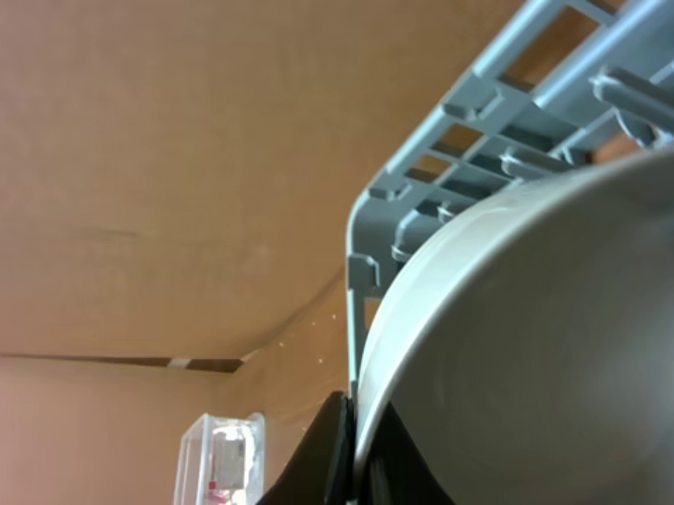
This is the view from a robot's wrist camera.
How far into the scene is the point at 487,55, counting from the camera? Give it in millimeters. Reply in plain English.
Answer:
The z-distance from the camera to the point at 487,55 is 236 millimeters.
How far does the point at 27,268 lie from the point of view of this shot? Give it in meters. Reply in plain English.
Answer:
The point at 27,268 appears at a camera distance of 0.582 meters.
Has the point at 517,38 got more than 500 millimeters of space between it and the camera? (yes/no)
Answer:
no
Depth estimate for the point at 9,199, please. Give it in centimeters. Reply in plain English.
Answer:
Relative to the camera, the point at 9,199 sits at a depth of 44.7 centimeters.
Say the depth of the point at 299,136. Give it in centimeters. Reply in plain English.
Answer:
From where the picture was taken, the point at 299,136 is about 38.9 centimeters away.
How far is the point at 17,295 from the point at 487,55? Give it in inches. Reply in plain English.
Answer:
The real-world distance between the point at 17,295 and the point at 487,55 is approximately 27.3 inches.
